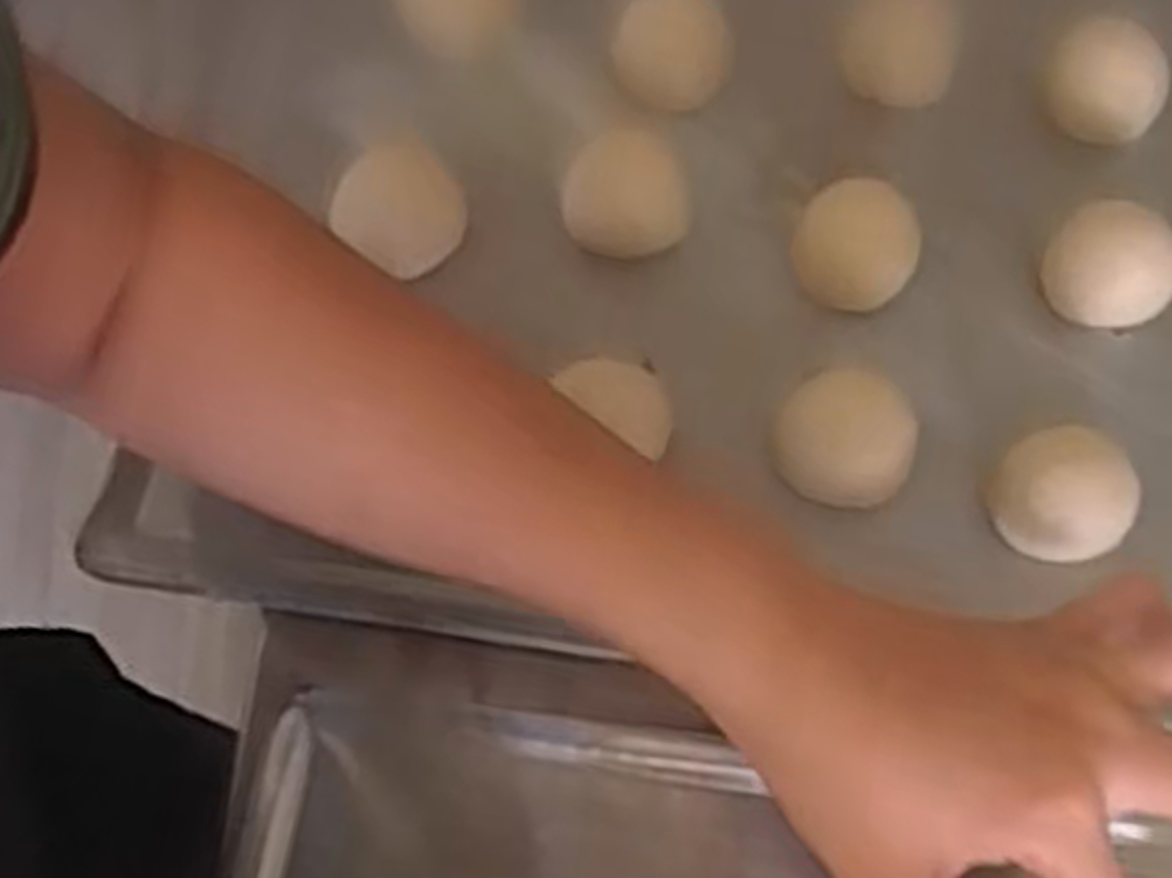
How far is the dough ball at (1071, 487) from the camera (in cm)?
44.6
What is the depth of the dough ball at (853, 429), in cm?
45.5
